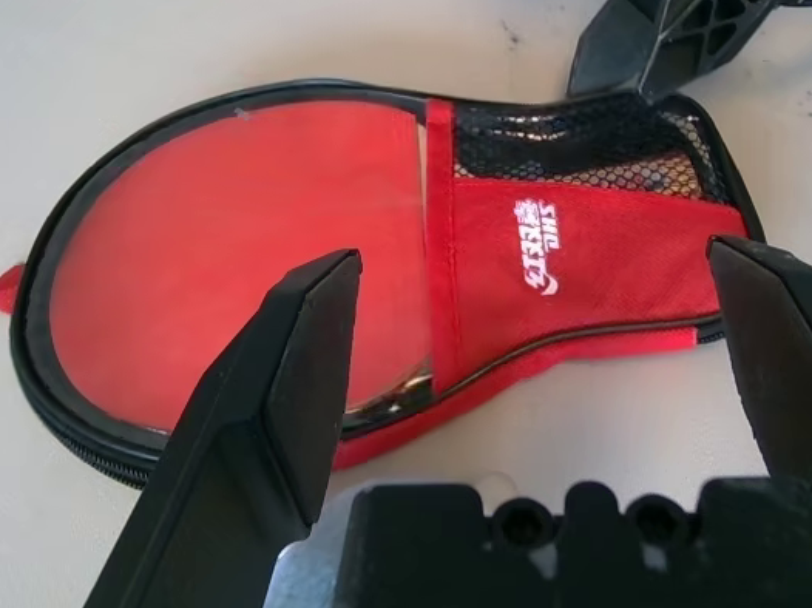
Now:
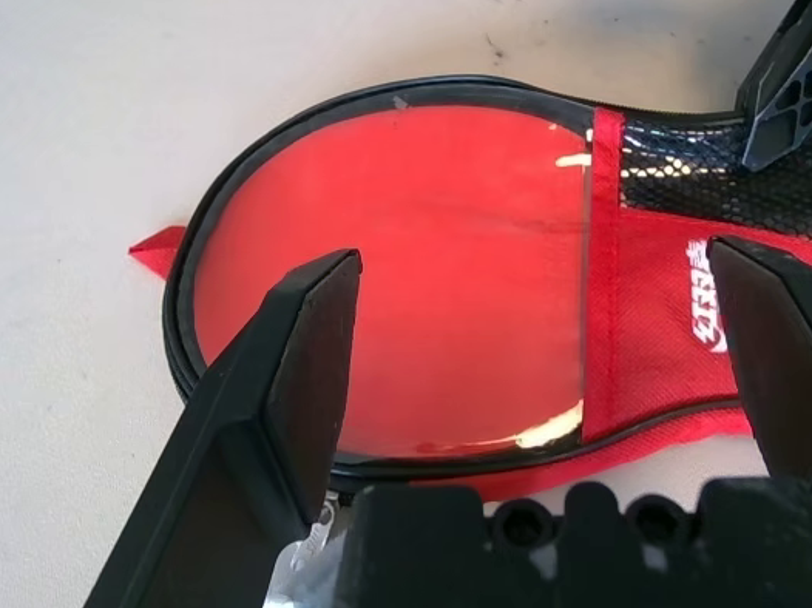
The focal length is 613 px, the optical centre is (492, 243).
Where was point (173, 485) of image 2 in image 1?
on the gripper
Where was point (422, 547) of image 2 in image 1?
on the gripper
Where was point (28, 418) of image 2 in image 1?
out of view
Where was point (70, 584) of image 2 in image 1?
out of view
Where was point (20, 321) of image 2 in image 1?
out of view
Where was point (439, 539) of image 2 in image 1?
on the gripper
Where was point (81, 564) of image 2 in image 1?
out of view
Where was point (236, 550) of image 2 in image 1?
on the gripper
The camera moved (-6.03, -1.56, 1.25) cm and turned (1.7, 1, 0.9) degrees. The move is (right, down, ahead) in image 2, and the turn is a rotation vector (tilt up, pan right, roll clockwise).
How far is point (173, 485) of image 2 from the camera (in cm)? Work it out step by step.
Same point in image 1: it moves with the camera, so can't triangulate
Estimated depth ~ 6.9 cm
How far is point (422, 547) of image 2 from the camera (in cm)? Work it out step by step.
Same point in image 1: it moves with the camera, so can't triangulate
Estimated depth ~ 6.1 cm
